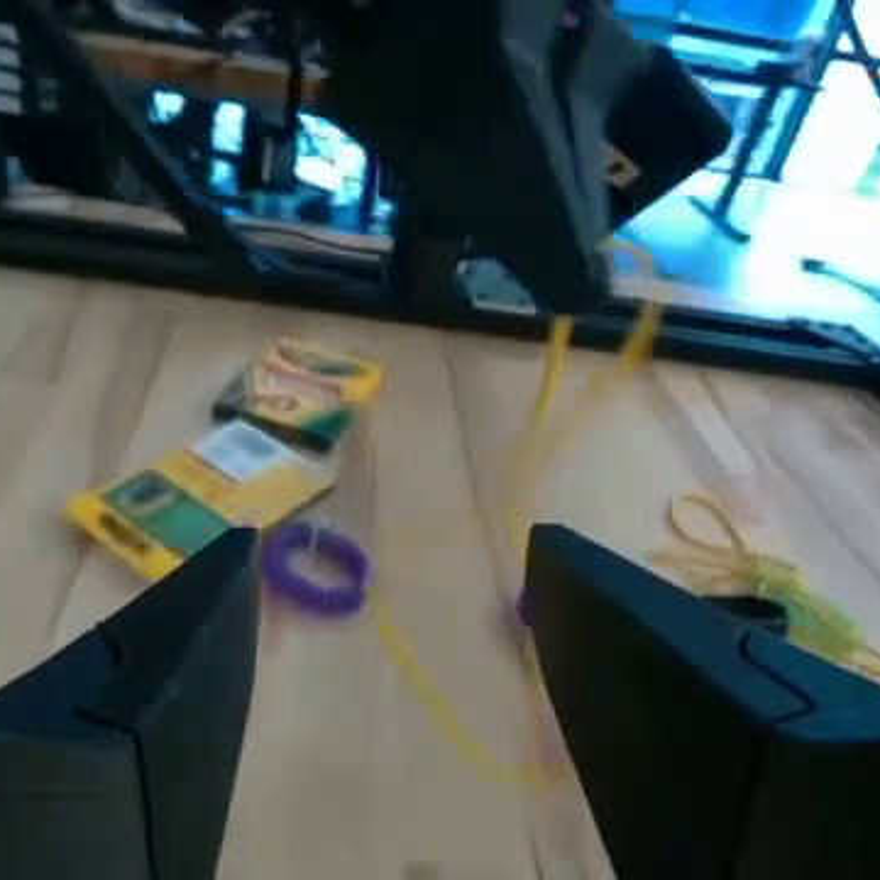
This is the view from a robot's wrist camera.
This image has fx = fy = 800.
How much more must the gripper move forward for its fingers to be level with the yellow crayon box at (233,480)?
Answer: 26.3 cm.
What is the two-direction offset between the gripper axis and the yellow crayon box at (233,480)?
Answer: Left 6.1 cm / down 10.2 cm.
